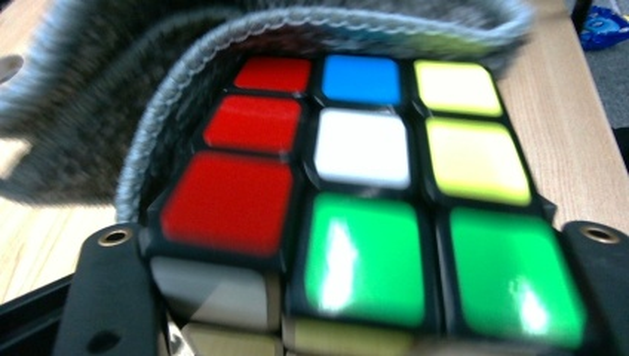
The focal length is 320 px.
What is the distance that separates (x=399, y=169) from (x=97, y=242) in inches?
2.71

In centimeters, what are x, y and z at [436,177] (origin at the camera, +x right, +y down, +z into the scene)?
(2.4, 0.0, 6.3)

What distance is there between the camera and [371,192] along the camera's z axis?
62 millimetres

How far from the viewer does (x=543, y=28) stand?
0.242 m

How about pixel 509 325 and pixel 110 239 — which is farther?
pixel 110 239

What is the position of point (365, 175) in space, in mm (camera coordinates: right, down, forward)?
(10, 0, 65)

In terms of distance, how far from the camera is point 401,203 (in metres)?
0.061

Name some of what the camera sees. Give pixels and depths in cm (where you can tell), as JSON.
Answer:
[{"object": "cube", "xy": [364, 200], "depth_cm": 6.1}, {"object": "grey knitted pouch", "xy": [312, 30]}]

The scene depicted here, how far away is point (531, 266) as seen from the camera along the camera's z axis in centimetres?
5.3

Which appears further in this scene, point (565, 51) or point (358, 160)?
point (565, 51)

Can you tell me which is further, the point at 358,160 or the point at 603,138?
the point at 603,138

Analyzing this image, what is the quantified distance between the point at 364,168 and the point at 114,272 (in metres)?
0.054

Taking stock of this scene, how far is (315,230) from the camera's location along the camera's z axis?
0.191 ft

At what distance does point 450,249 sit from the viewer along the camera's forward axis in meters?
0.055

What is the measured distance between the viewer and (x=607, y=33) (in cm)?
107.5

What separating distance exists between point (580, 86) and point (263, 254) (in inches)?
9.87

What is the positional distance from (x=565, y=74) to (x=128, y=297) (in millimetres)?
274

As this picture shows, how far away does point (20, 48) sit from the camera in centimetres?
33.9
